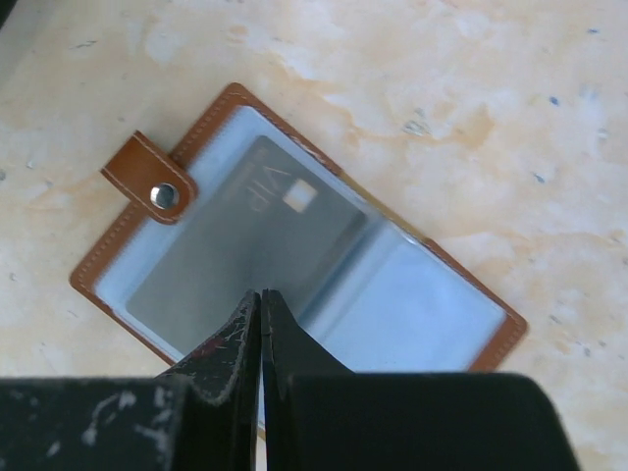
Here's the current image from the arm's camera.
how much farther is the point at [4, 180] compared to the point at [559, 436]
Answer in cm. About 12.5 centimetres.
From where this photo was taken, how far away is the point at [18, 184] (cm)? About 15.9 centimetres.
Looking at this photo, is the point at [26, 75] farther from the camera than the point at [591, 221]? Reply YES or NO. NO.
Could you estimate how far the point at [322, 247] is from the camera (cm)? About 16.9 centimetres.
